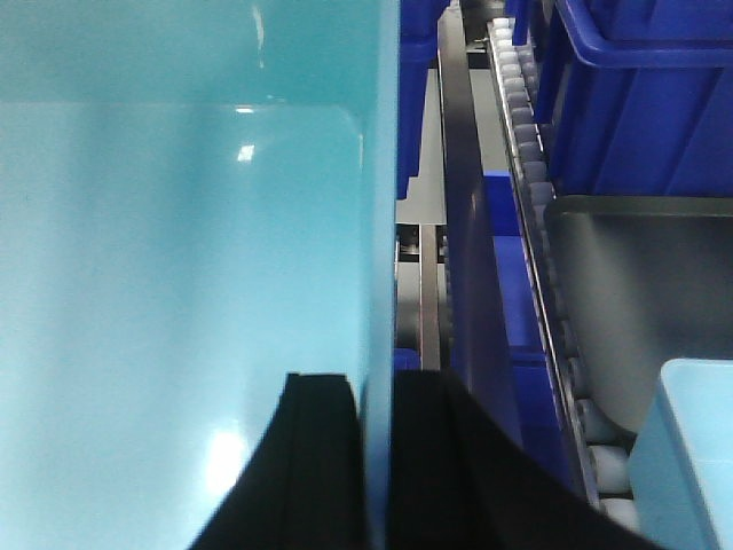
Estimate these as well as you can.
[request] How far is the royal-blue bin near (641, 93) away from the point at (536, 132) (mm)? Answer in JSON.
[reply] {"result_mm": 155}
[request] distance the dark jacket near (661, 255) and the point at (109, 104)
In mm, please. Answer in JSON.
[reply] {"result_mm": null}
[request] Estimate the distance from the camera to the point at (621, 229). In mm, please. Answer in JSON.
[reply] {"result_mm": 507}
